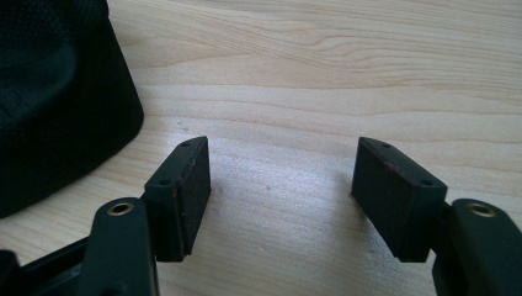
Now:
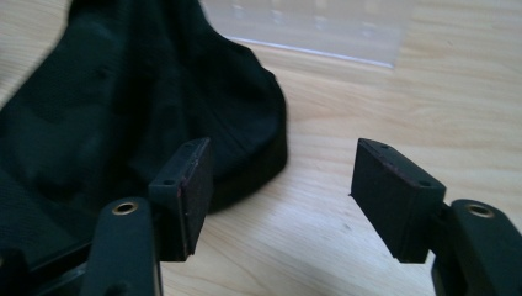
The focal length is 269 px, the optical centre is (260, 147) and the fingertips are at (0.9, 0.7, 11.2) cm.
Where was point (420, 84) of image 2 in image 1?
[330, 10]
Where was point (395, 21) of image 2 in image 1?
out of view
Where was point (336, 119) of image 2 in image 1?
[218, 60]
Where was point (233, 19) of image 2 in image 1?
out of view
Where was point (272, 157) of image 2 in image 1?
[110, 120]
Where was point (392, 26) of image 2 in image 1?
out of view
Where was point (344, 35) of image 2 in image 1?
out of view
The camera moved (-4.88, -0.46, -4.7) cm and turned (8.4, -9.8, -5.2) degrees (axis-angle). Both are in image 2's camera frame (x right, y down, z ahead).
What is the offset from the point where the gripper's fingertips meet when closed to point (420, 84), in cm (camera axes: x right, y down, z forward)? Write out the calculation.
In image 1: (330, 10)
Lens distortion: small
Corrected for the turn = (330, 10) rotated by (-8.4, 9.8, 5.2) degrees = (387, 58)
Shift in x = 387 − 420 = -33 px
Pixels from centre = 387 − 260 = 127 px
Depth = (focal length × move right − pixels from centre × move ahead) ÷ shift = (269 × (-4.88) − 127 × (-4.7)) ÷ (-33) = (-1312.72 − (-596.9)) ÷ (-33) = -715.82 ÷ (-33) = 21.7 cm
Right of the camera ≈ 13.1 cm
Down from the camera ≈ -5.1 cm
Offset = (right, down, depth) − fingertips = (13.1, -5.1, 21.7) − (0.9, 0.7, 11.2) = (12.2, -5.8, 10.5) cm
Between the fingers? no
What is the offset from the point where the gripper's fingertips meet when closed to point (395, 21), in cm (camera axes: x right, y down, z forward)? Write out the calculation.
In image 1: out of view, so can't triangulate
Depth ≈ 19.3 cm
Right of the camera = (x − centre x) × depth ÷ focal length = (395 − 260) × 19.3 ÷ 269 = 9.7 cm
Down from the camera = (y − centre y) × depth ÷ focal length = (21 − 147) × 19.3 ÷ 269 = -9.0 cm
Offset = (right, down, depth) − fingertips = (9.7, -9.0, 19.3) − (0.9, 0.7, 11.2) = (8.8, -9.7, 8.1) cm
Between the fingers? no
